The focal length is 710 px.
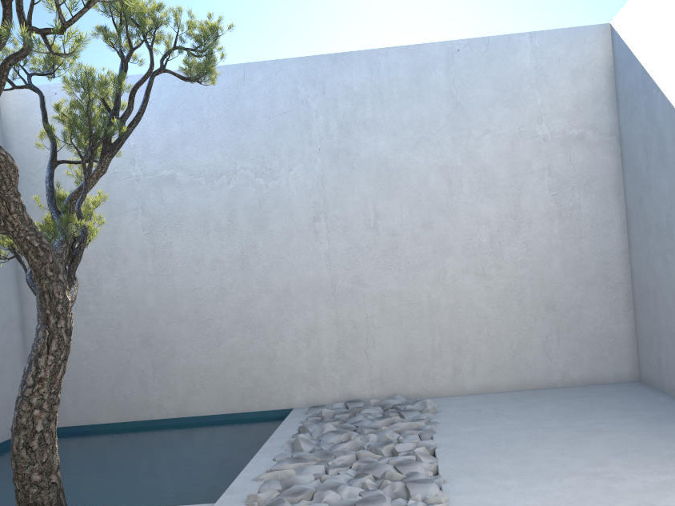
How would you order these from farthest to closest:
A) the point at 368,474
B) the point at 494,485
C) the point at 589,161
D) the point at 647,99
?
the point at 589,161
the point at 647,99
the point at 368,474
the point at 494,485

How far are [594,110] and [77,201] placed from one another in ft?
13.0

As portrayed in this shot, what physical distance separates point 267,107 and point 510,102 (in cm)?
189

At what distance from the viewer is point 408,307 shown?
551cm

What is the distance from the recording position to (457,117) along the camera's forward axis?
18.1ft

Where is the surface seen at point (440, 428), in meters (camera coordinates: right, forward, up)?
(0.64, 4.36, -1.10)

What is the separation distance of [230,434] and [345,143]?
2.38 meters

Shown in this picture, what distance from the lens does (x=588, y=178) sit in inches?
213

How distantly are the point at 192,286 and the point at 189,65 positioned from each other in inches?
103

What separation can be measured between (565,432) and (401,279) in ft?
6.44

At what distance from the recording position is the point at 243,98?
569 cm

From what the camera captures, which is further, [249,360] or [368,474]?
[249,360]

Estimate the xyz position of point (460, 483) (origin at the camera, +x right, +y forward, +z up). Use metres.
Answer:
(0.56, 3.19, -1.06)

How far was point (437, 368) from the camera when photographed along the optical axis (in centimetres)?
547

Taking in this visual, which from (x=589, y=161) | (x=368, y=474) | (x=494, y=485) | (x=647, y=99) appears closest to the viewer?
(x=494, y=485)

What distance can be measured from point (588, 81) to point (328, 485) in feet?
12.4

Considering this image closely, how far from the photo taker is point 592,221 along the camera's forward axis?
5.40 metres

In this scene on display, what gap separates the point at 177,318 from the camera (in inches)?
224

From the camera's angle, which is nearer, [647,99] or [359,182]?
[647,99]

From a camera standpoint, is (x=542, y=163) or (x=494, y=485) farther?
(x=542, y=163)

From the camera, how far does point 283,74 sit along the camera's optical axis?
18.6 ft

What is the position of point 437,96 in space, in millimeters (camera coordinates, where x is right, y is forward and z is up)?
(775, 5543, 1214)

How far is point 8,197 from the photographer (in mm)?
2710
